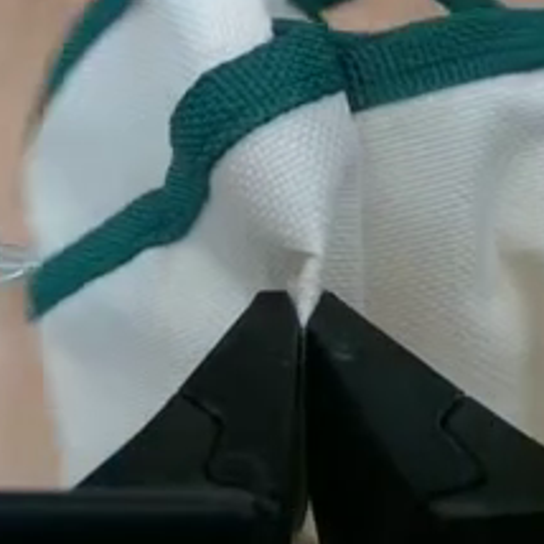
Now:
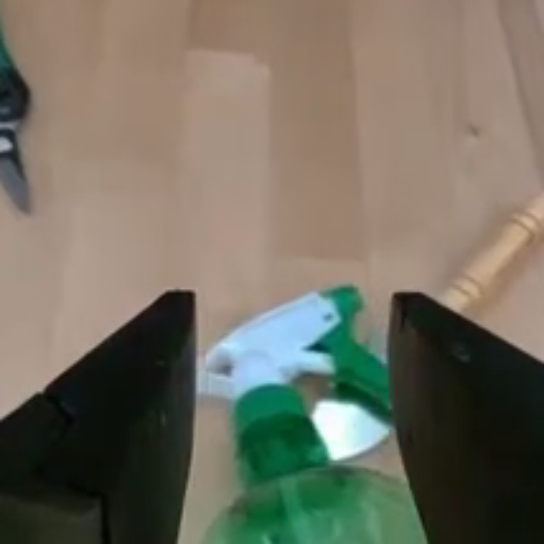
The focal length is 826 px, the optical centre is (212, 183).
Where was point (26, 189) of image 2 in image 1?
hidden
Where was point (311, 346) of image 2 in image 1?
out of view
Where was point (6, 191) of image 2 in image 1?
hidden
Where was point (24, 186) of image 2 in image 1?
hidden
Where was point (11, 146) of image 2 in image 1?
hidden
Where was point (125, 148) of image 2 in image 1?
hidden
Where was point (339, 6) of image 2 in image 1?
out of view
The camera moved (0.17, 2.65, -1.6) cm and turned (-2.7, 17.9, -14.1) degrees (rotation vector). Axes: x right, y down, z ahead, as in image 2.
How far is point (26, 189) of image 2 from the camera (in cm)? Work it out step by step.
Same point in image 1: hidden, so can't triangulate
Depth ≈ 40.1 cm
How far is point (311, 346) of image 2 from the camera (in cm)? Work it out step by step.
Same point in image 1: out of view, so can't triangulate
Depth ≈ 34.8 cm
